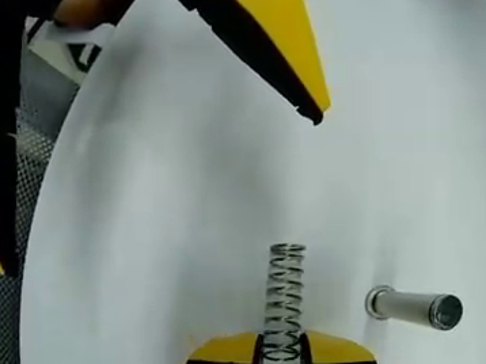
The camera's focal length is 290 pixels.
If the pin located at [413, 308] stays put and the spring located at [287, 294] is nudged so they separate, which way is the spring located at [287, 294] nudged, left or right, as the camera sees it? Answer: Left
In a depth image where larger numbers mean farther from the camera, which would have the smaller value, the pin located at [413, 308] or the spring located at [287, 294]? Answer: The pin
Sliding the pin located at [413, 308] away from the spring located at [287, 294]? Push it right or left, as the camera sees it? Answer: Right
